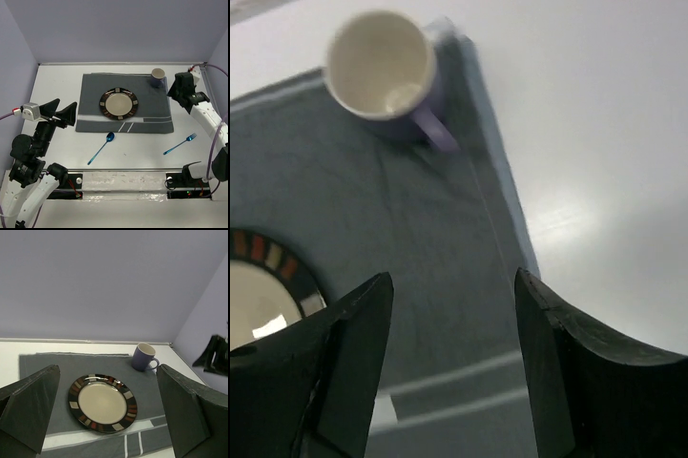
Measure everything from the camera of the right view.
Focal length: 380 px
As far as I can tell, the mug at (384,67) is 12.1 in from the camera.
Seen from the camera, the surface at (503,345) lies at a depth of 13.2 in.
Comparing how far the surface at (385,175) and the surface at (563,364) are from the camera, the farther is the surface at (385,175).
Out of the surface at (462,259) and the surface at (653,360), the one further from the camera is the surface at (462,259).
The estimated depth of the surface at (471,303) from the camera is 13.5 in.
The surface at (257,360) is at a depth of 2.6 in.
